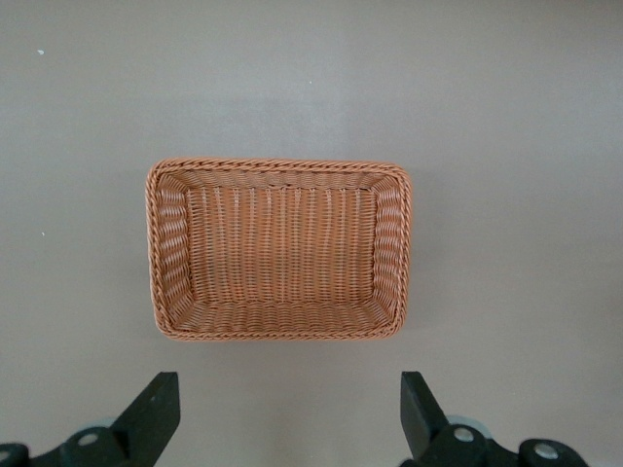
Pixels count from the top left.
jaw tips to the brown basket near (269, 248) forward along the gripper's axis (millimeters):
392
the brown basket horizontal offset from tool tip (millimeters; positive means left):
57
